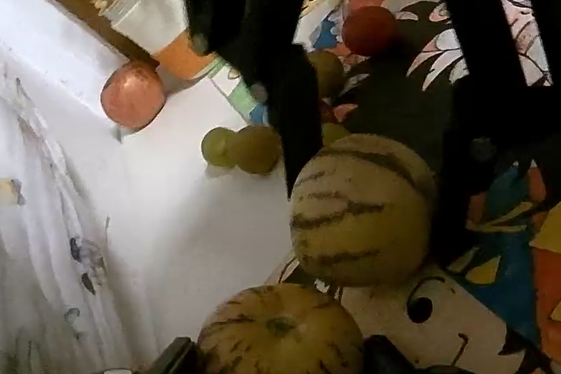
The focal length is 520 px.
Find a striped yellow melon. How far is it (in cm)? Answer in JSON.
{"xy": [361, 204], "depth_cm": 14.9}
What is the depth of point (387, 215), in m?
0.15
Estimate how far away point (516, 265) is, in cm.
14.6
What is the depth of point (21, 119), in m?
0.27
